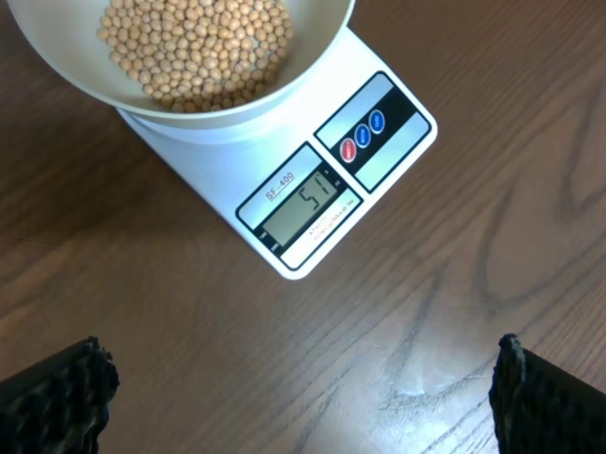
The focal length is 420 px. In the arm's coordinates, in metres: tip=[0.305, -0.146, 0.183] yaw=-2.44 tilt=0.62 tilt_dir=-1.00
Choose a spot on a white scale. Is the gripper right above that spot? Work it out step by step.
White scale: pixel (293, 170)
Going straight down, the gripper lands at: (277, 316)
Offset right in the picture ≈ 0.008 m
Offset up in the picture ≈ 0.094 m
Picture right, in the arm's axes = (cos(yaw), sin(yaw)) = (cos(-2.44), sin(-2.44)) = (-0.764, -0.645)
Picture up, in the arm's axes = (-sin(yaw), cos(yaw)) = (0.645, -0.764)
Move = offset right · picture right + offset up · picture up = 0.008 · (-0.764, -0.645) + 0.094 · (0.645, -0.764) = (0.055, -0.077) m
Goal = tip + move = (0.305, -0.146) + (0.055, -0.077) = (0.360, -0.223) m
Length of the move = √(0.055² + (-0.077)²) = 0.095 m
Lined up (within 0.02 m)? 0.095 ≥ 0.02, so no
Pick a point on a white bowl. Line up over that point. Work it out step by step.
White bowl: pixel (57, 12)
Going straight down, the gripper lands at: (277, 316)
Offset right in the picture ≈ -0.121 m
Offset up in the picture ≈ 0.159 m
Picture right, in the arm's axes = (cos(yaw), sin(yaw)) = (cos(-2.44), sin(-2.44)) = (-0.764, -0.645)
Picture up, in the arm's axes = (-sin(yaw), cos(yaw)) = (0.645, -0.764)
Move = offset right · picture right + offset up · picture up = -0.121 · (-0.764, -0.645) + 0.159 · (0.645, -0.764) = (0.195, -0.043) m
Goal = tip + move = (0.305, -0.146) + (0.195, -0.043) = (0.500, -0.189) m
Length of the move = √(0.195² + (-0.043)²) = 0.200 m
Lined up already (within 0.02 m)? 0.200 ≥ 0.02, so no
